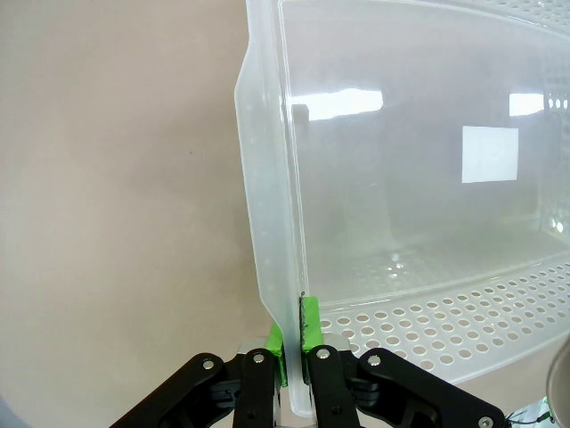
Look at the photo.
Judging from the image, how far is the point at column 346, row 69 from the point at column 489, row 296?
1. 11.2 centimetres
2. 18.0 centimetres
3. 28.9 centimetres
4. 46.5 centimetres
2. 18.0 centimetres
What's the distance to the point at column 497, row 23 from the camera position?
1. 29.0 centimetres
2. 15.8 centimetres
2. 15.8 centimetres
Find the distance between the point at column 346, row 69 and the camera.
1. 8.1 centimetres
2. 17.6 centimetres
2. 17.6 centimetres
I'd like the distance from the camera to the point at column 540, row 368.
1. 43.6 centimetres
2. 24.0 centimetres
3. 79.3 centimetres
2. 24.0 centimetres
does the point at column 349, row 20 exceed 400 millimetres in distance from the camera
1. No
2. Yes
1. No
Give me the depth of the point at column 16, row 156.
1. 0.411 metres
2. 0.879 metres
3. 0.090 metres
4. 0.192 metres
4. 0.192 metres
